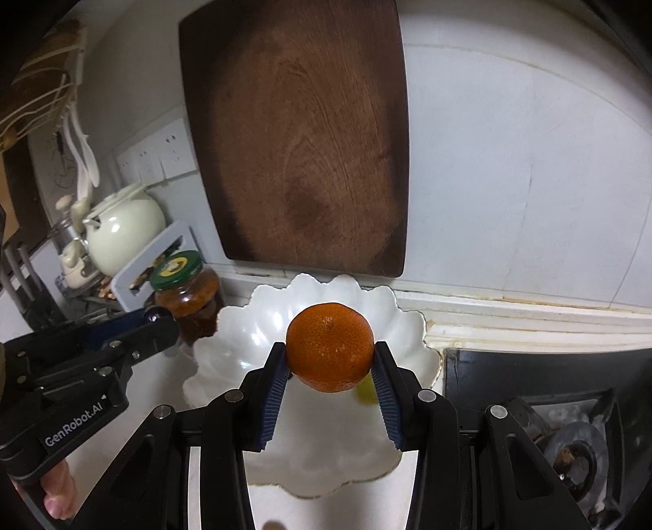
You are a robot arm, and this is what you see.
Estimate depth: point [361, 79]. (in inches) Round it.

Somewhere near 7 in.

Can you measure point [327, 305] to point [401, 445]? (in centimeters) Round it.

Just about 7 cm.

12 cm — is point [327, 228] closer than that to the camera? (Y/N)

N

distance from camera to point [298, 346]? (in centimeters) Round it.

Estimated at 11 cm.

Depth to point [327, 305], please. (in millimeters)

The camera is 120 mm from point [327, 305].

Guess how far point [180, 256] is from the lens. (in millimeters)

Depth: 308 mm.

